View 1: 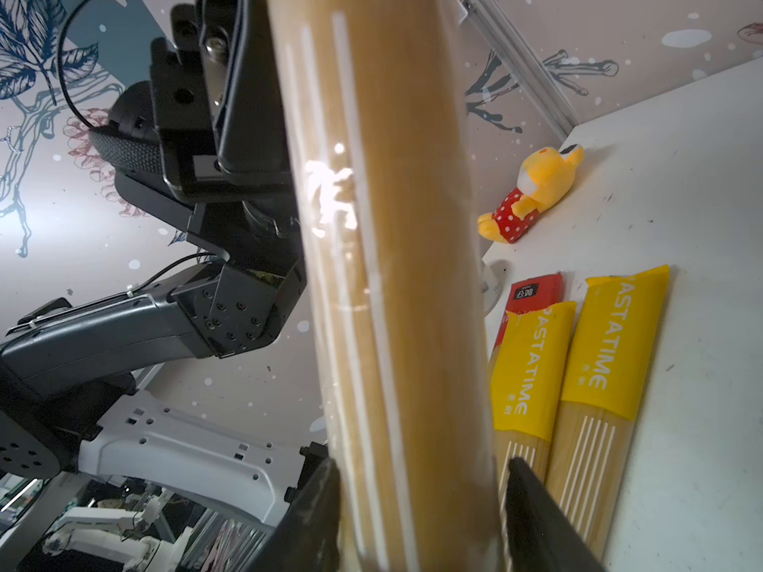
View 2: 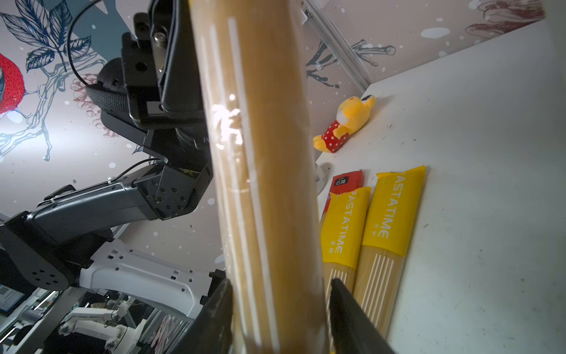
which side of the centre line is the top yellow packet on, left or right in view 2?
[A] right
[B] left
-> A
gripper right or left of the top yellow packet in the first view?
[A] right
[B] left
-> B
